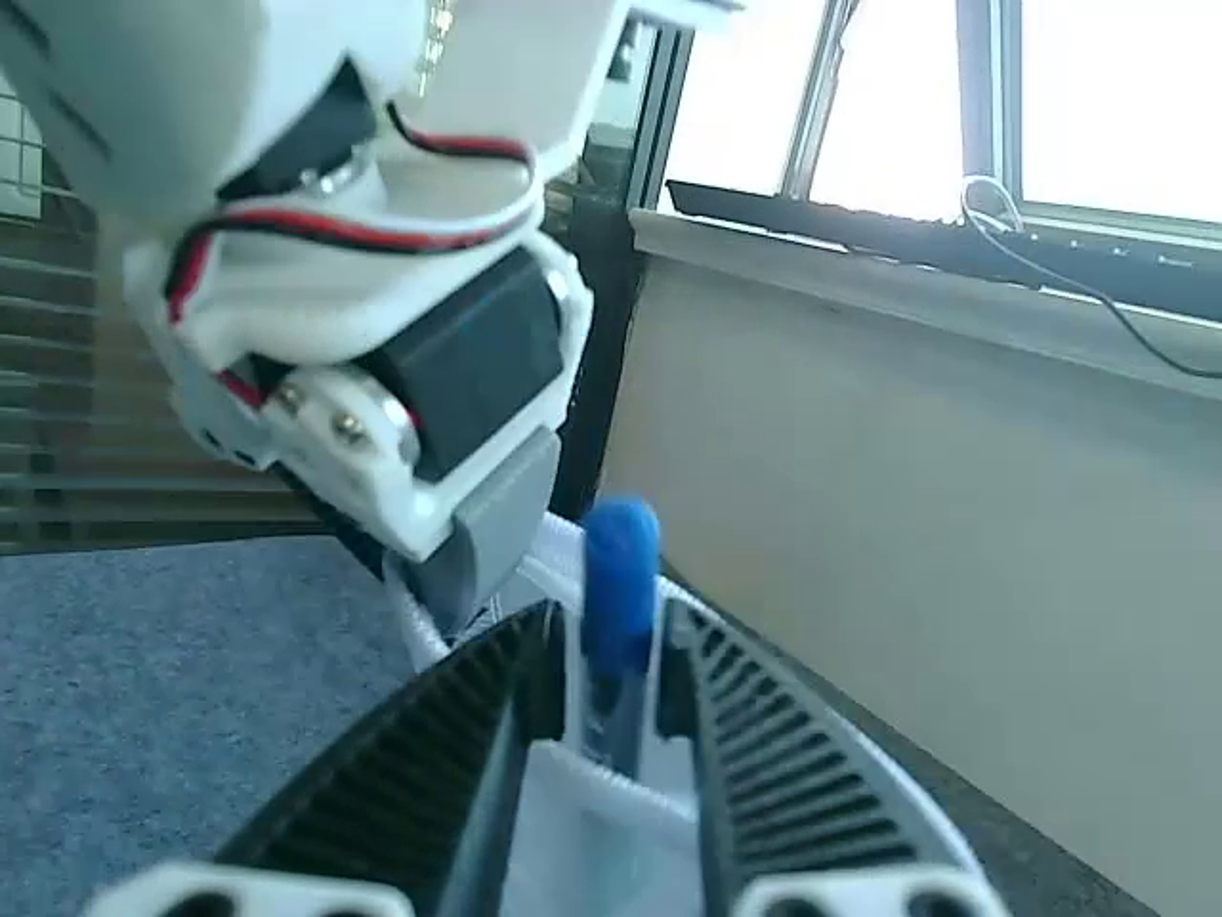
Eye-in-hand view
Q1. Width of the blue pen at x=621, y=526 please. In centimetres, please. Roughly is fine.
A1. 1 cm

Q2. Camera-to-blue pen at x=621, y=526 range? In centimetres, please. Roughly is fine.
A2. 12 cm

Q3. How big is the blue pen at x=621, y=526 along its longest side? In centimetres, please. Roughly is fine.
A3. 4 cm

